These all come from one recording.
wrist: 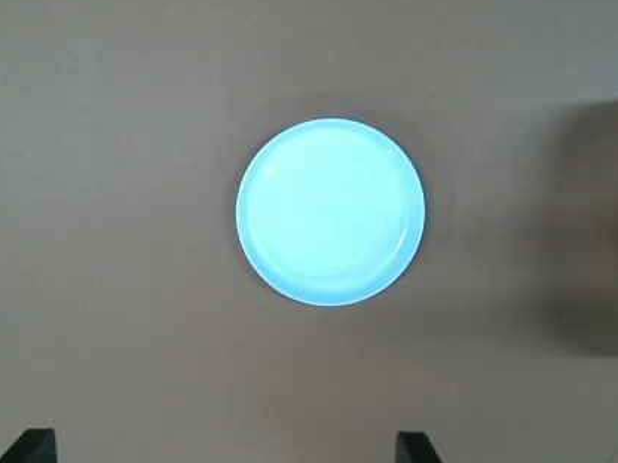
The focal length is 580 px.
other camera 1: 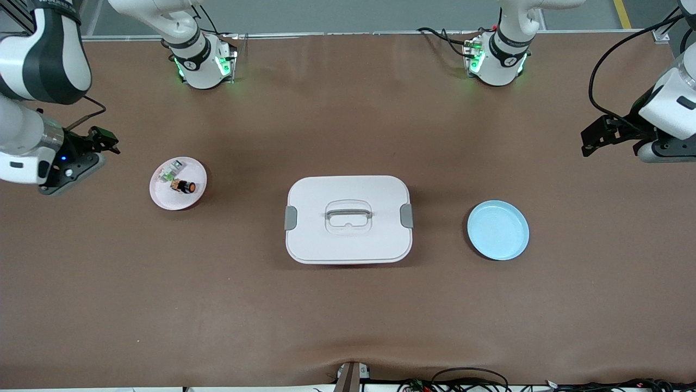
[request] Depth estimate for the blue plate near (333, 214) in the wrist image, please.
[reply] Close to 23.1 in.
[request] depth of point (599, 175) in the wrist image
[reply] Approximately 23.4 in.
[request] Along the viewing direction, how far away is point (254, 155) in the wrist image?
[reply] It's about 23.1 in away.
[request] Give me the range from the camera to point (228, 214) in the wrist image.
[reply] It's roughly 23.3 in from the lens.
